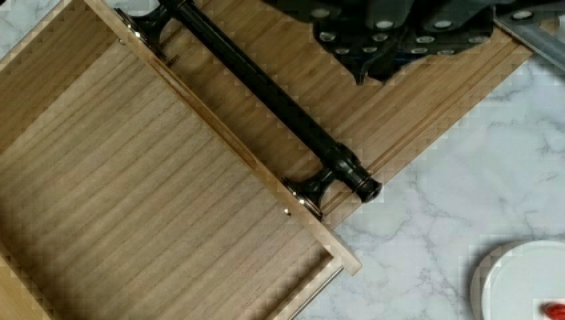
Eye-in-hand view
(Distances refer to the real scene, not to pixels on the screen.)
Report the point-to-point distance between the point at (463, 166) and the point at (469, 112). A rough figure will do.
About 2 inches.

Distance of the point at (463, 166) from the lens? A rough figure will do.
About 17 inches.

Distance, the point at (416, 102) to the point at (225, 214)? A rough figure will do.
About 9 inches.

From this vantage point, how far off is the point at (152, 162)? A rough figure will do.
About 17 inches.

